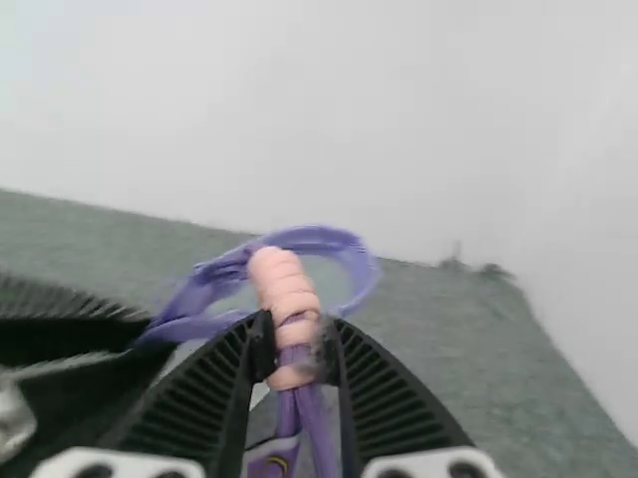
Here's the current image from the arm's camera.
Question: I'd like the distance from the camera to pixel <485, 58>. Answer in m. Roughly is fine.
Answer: Maybe 0.51 metres.

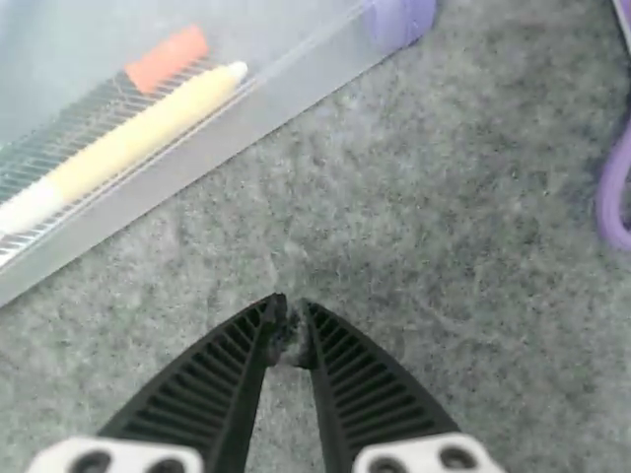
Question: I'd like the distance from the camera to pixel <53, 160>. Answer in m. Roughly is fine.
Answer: Maybe 0.14 metres.

